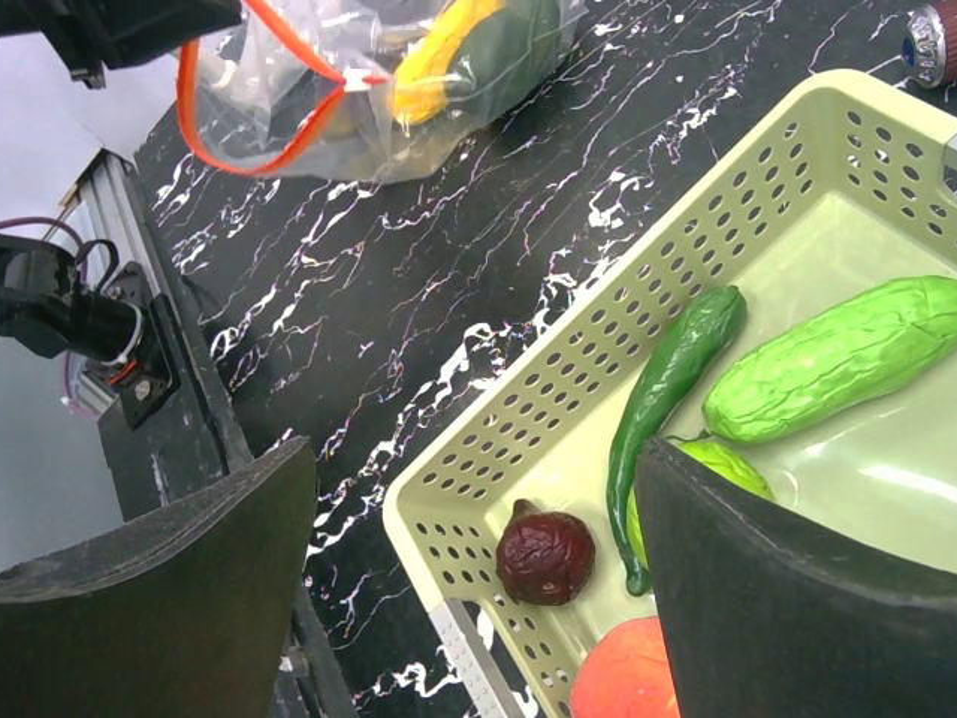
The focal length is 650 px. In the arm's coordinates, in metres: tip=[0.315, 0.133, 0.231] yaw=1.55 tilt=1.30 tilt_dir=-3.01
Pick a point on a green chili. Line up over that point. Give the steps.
Green chili: pixel (664, 389)
Where the gripper would land: (692, 543)
Error right in the image ≈ 0.001 m
Error up in the image ≈ 0.073 m
Image right, in the arm's axes = (cos(yaw), sin(yaw)) = (cos(1.55), sin(1.55)) = (0.021, 1.000)
Image up, in the arm's axes = (-sin(yaw), cos(yaw)) = (-1.000, 0.021)
Move = error right × image right + error up × image up = 0.001 × (0.021, 1.000) + 0.073 × (-1.000, 0.021) = (-0.073, 0.003) m
Target = tip + move = (0.315, 0.133) + (-0.073, 0.003) = (0.242, 0.136) m
Length of the move = √((-0.073)² + 0.003²) = 0.073 m
Lined up already (within 0.02 m)? 0.073 ≥ 0.02, so no
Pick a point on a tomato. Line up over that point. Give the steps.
Tomato: pixel (627, 673)
Where the gripper would land: (692, 543)
Error right in the image ≈ -0.021 m
Error up in the image ≈ -0.056 m
Image right, in the arm's axes = (cos(yaw), sin(yaw)) = (cos(1.55), sin(1.55)) = (0.021, 1.000)
Image up, in the arm's axes = (-sin(yaw), cos(yaw)) = (-1.000, 0.021)
Move = error right × image right + error up × image up = -0.021 × (0.021, 1.000) + (-0.056) × (-1.000, 0.021) = (0.056, -0.022) m
Target = tip + move = (0.315, 0.133) + (0.056, -0.022) = (0.371, 0.111) m
Length of the move = √(0.056² + (-0.022)²) = 0.060 m
Lined up already (within 0.02 m)? 0.060 ≥ 0.02, so no
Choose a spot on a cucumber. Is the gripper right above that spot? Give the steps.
Cucumber: pixel (850, 359)
Where the gripper would land: (692, 543)
Error right in the image ≈ 0.085 m
Error up in the image ≈ 0.065 m
Image right, in the arm's axes = (cos(yaw), sin(yaw)) = (cos(1.55), sin(1.55)) = (0.021, 1.000)
Image up, in the arm's axes = (-sin(yaw), cos(yaw)) = (-1.000, 0.021)
Move = error right × image right + error up × image up = 0.085 × (0.021, 1.000) + 0.065 × (-1.000, 0.021) = (-0.063, 0.086) m
Target = tip + move = (0.315, 0.133) + (-0.063, 0.086) = (0.252, 0.219) m
Length of the move = √((-0.063)² + 0.086²) = 0.107 m
Lined up (within 0.02 m)? 0.107 ≥ 0.02, so no
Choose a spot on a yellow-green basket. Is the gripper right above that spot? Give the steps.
Yellow-green basket: pixel (806, 114)
Where the gripper would land: (692, 543)
Error right in the image ≈ 0.090 m
Error up in the image ≈ 0.170 m
Image right, in the arm's axes = (cos(yaw), sin(yaw)) = (cos(1.55), sin(1.55)) = (0.021, 1.000)
Image up, in the arm's axes = (-sin(yaw), cos(yaw)) = (-1.000, 0.021)
Move = error right × image right + error up × image up = 0.090 × (0.021, 1.000) + 0.170 × (-1.000, 0.021) = (-0.168, 0.094) m
Target = tip + move = (0.315, 0.133) + (-0.168, 0.094) = (0.147, 0.227) m
Length of the move = √((-0.168)² + 0.094²) = 0.193 m
Lined up (within 0.02 m)? 0.193 ≥ 0.02, so no
